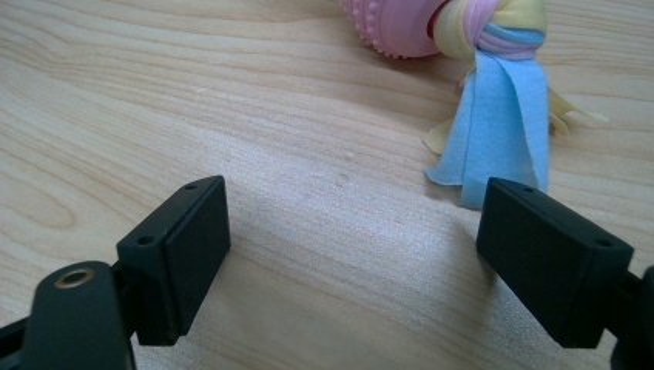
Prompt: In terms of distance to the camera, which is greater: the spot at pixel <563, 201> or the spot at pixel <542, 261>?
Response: spot at pixel <563, 201>

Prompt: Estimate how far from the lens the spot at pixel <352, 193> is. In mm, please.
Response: 110

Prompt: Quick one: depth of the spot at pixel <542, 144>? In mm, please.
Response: 96

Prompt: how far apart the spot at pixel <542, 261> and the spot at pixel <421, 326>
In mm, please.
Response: 36

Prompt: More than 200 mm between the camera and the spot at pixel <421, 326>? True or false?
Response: False.

